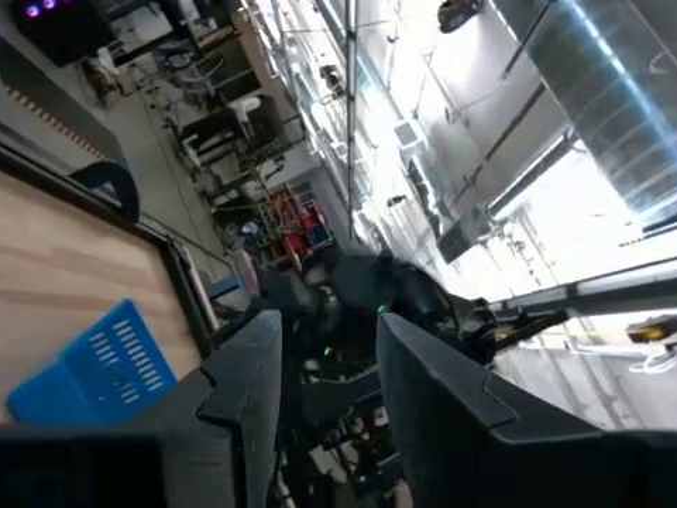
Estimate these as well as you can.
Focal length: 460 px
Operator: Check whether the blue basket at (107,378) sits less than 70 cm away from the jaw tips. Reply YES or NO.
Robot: YES.
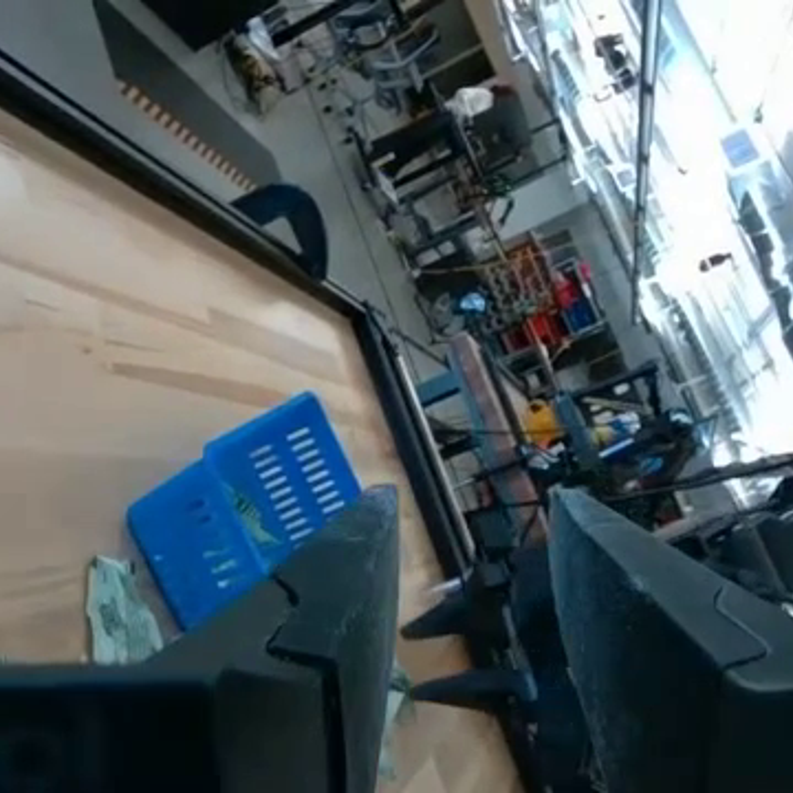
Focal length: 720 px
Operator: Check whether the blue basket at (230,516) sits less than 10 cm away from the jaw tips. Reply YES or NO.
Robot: NO.
